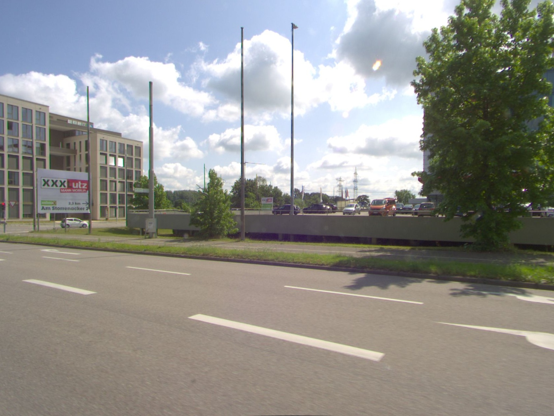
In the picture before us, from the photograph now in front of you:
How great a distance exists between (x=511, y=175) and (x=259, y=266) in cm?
895

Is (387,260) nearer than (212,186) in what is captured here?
Yes

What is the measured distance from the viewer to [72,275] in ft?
30.7

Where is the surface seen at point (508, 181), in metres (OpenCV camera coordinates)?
(8.14, -0.90, 11.62)

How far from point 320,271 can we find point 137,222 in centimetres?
2680

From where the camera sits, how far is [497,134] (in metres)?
12.0

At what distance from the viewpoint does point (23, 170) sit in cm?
7941

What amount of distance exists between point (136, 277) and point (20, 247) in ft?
45.9

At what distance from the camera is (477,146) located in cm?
1165

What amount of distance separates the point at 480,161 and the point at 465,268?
5.43m

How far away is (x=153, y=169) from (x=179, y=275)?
15.0m

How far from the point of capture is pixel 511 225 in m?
11.9

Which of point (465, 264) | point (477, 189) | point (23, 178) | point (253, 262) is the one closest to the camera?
point (465, 264)

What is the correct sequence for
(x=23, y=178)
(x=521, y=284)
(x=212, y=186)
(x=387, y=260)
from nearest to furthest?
(x=521, y=284) → (x=387, y=260) → (x=212, y=186) → (x=23, y=178)

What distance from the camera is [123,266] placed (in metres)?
11.1

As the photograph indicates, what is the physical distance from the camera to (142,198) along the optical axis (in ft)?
165

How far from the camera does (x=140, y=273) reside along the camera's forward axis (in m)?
9.64

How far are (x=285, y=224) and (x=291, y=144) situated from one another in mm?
5326

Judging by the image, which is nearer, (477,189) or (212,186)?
(477,189)

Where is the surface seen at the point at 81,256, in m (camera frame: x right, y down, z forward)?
(-8.11, 1.92, 14.44)

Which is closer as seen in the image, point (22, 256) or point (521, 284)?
point (521, 284)

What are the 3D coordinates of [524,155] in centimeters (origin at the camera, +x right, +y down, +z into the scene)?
(824, -169, 1104)

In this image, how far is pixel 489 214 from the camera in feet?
39.8
